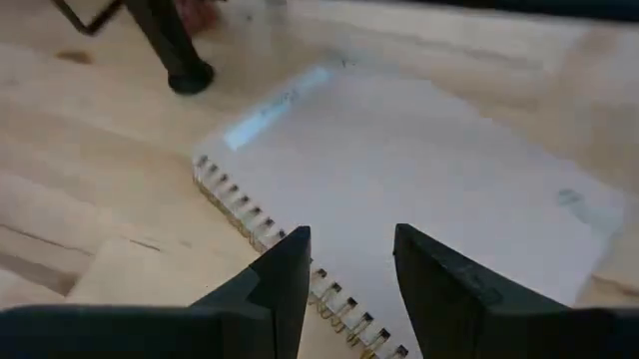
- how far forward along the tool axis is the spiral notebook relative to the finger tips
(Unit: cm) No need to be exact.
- 6 centimetres.
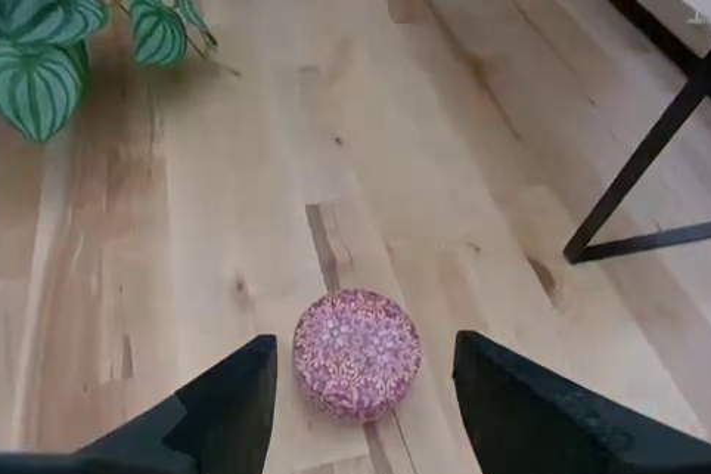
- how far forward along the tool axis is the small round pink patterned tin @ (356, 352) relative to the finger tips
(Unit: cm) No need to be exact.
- 10 centimetres.
